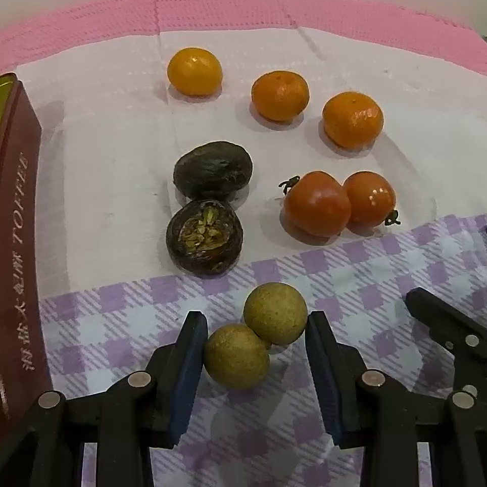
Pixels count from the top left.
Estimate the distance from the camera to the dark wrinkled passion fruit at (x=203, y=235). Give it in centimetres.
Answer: about 13 cm
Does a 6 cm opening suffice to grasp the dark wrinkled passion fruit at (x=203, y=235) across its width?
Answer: yes
